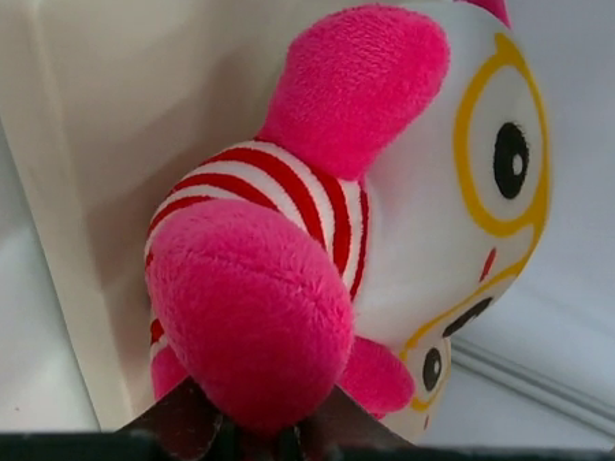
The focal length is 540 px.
sensor-to-surface at (x=234, y=361) distance: 8.2 cm.
the surface at (x=231, y=405)/the surface at (x=137, y=155) closer to camera: The surface at (x=231, y=405).
closer to viewer the surface at (x=438, y=301) vs the surface at (x=284, y=127): The surface at (x=284, y=127).
